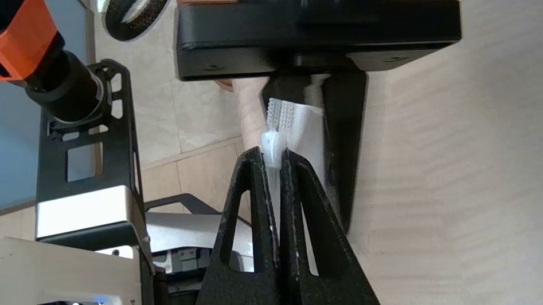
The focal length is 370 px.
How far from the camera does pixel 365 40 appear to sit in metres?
0.153

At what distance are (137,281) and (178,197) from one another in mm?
489

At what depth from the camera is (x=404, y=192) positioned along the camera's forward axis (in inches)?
10.99

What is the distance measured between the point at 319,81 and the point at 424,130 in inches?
6.33

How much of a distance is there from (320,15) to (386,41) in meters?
0.032

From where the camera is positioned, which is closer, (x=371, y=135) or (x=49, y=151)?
(x=371, y=135)

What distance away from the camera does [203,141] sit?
1284 mm

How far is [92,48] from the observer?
164.4cm

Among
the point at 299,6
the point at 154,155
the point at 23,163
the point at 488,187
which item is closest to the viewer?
the point at 299,6

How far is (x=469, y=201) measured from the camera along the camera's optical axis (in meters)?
0.268

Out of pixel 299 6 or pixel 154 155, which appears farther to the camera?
pixel 154 155

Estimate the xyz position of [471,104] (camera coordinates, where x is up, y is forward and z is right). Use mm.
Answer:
(36, 299, 153)

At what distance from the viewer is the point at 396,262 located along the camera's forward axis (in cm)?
25.5

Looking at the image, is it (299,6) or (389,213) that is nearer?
(299,6)

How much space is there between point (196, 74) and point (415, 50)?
96 mm

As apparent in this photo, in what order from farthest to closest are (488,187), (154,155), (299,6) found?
1. (154,155)
2. (488,187)
3. (299,6)

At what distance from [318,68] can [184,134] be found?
1.202 meters

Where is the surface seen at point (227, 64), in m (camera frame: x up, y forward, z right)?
(0.037, 0.159, -0.019)

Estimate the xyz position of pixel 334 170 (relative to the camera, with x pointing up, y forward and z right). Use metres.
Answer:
(-0.008, 0.169, 0.028)

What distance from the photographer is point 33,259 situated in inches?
11.25

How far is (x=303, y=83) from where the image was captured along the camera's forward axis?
6.52 inches

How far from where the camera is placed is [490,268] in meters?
0.244

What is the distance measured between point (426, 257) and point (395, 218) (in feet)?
0.108
